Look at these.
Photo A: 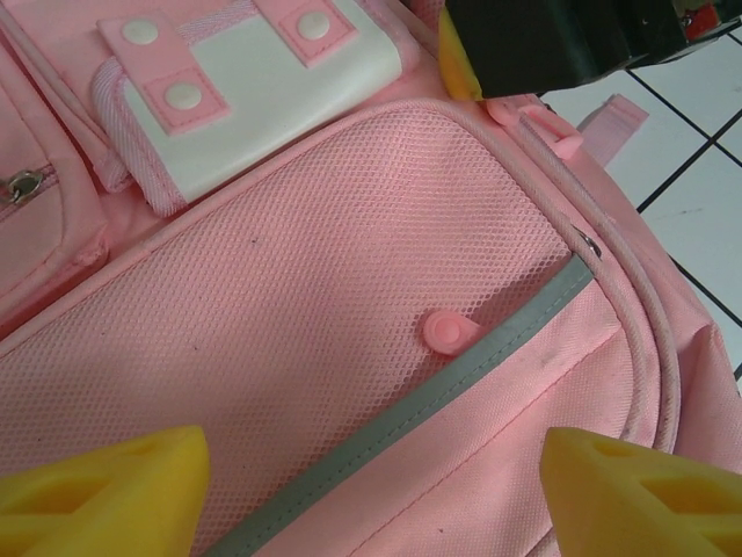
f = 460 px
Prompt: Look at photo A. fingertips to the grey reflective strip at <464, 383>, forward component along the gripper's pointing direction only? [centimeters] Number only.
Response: 4

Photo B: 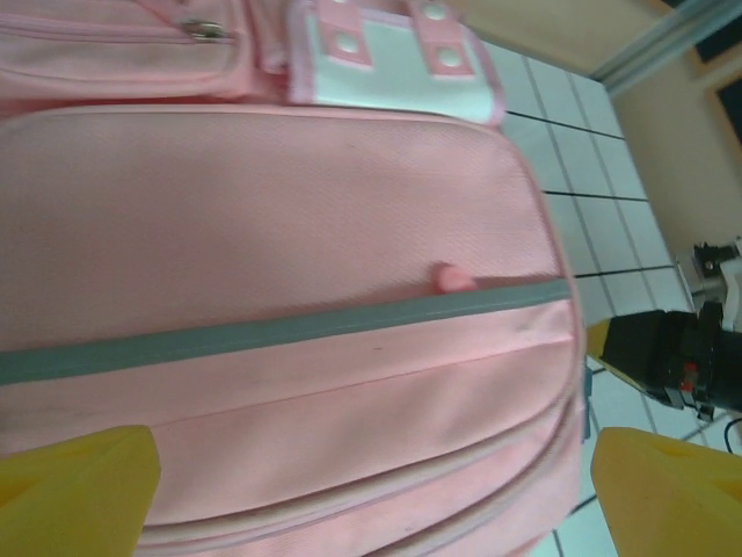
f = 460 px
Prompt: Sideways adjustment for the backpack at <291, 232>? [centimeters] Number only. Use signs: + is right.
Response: -3

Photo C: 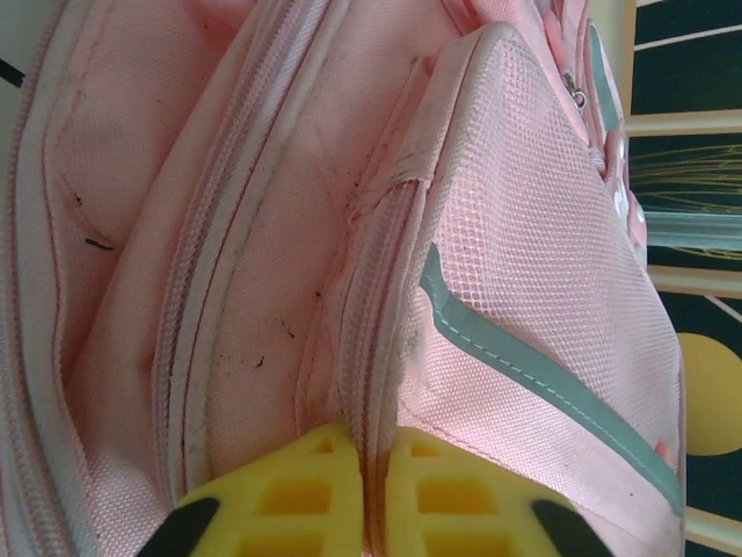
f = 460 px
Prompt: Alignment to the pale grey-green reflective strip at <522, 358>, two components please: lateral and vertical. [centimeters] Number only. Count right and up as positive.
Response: (+4, +0)

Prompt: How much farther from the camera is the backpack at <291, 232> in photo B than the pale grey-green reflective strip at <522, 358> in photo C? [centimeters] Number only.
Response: 5

